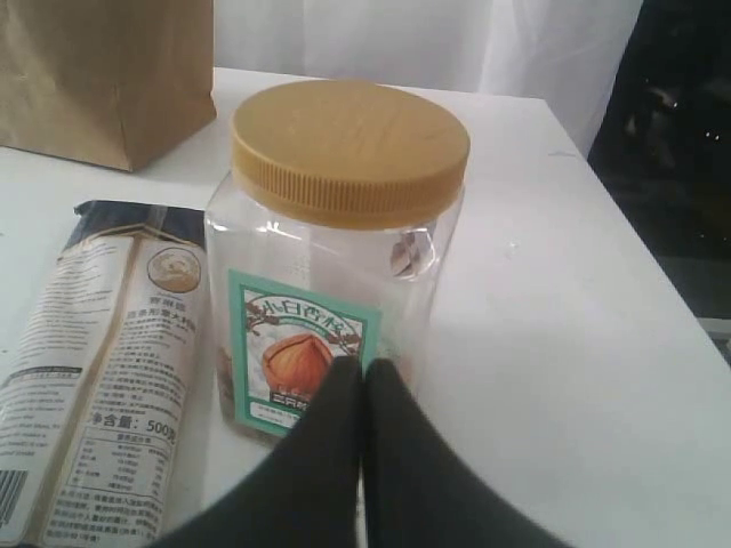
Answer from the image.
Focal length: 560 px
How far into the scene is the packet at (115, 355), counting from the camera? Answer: Maybe 27.9cm.
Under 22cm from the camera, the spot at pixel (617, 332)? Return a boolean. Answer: false
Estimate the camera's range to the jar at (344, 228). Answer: Around 18.1cm.
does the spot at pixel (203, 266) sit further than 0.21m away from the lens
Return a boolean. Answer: true
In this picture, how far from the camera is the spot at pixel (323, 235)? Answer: Its depth is about 18.7cm.
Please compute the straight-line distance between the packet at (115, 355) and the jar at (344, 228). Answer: About 16.3cm, straight-line.
